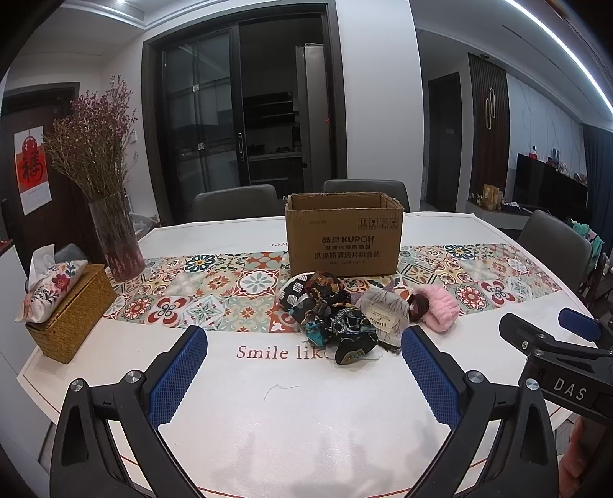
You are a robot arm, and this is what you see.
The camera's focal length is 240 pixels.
In terms of distance to the camera, which is greater: the cardboard box near (343, 233) or point (333, 295)? Reply in plain English.
Looking at the cardboard box near (343, 233) and point (333, 295), the one further back is the cardboard box near (343, 233).
How far into the scene is point (345, 145), counting from the camera? Reply in plain English.
Relative to the camera, point (345, 145) sits at a depth of 58.1 inches.
Which of point (458, 95) and point (361, 174) is at the greater distance from the camera? Reply in plain English.
For point (458, 95) versus point (361, 174), the deeper object is point (458, 95).
How far would I have to move to get from the cardboard box near (343, 233) to the dark patterned cloths near (329, 310) in a straight line? Reply in plain English.
distance from the cardboard box near (343, 233) to the dark patterned cloths near (329, 310) is roughly 6.5 inches
What distance is the dark patterned cloths near (329, 310) from the camera at? Reply in plain English.
The image puts the dark patterned cloths near (329, 310) at a depth of 13.9 inches.
I'd like to know the distance between point (333, 295) and point (361, 174). Reply in plain English.
Taking depth into account, point (333, 295) and point (361, 174) are 56.2 inches apart.
